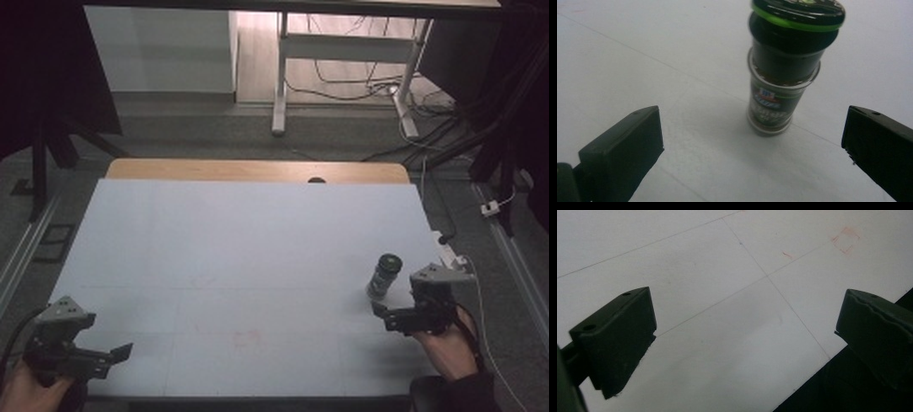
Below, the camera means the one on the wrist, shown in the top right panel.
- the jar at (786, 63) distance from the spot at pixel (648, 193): 5.7 inches
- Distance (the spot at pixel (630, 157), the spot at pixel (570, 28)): 12.1 inches
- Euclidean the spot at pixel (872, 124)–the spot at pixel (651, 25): 10.9 inches
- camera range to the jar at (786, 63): 3.5 inches
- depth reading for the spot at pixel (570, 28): 10.3 inches
